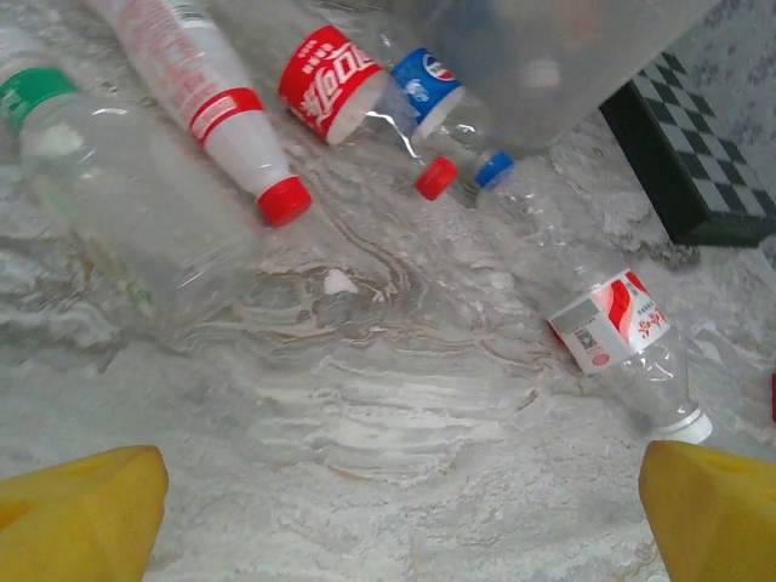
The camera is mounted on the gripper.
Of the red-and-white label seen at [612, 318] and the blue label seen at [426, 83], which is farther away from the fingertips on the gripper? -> blue label
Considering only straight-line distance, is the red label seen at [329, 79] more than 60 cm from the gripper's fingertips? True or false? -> false
